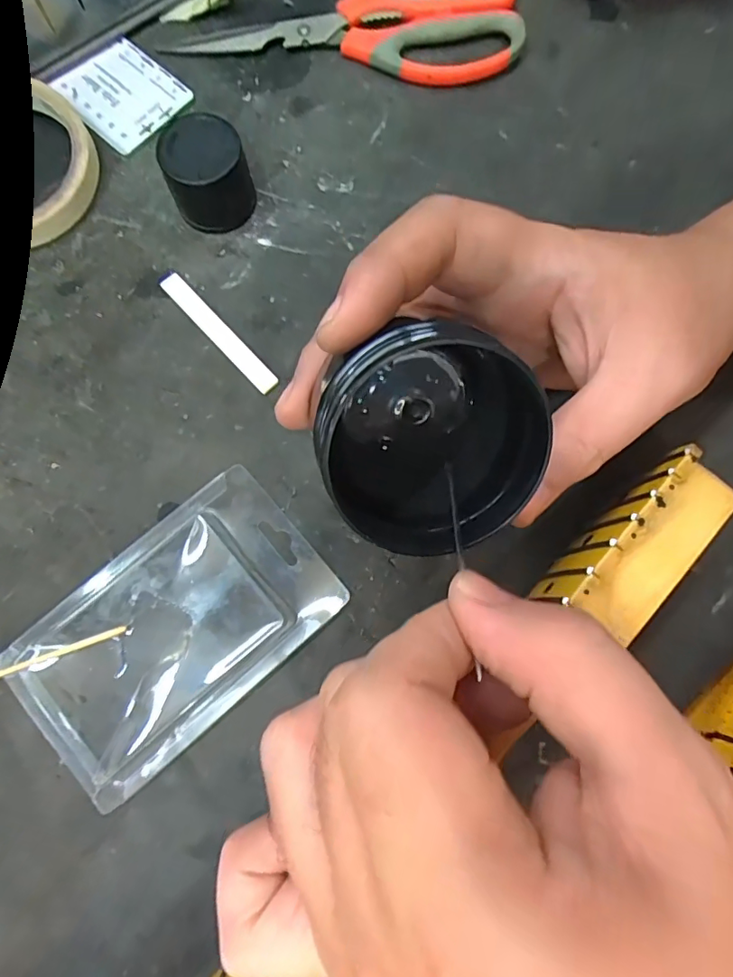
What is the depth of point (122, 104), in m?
0.28
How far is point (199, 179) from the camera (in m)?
0.24
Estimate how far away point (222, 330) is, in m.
0.25
